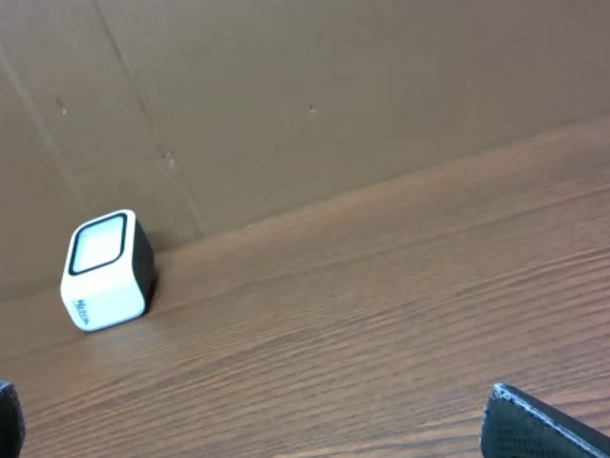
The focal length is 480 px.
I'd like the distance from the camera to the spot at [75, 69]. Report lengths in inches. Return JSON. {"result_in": 22.0}
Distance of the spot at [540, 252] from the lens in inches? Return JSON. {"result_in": 16.3}
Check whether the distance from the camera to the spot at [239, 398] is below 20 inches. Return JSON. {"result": true}
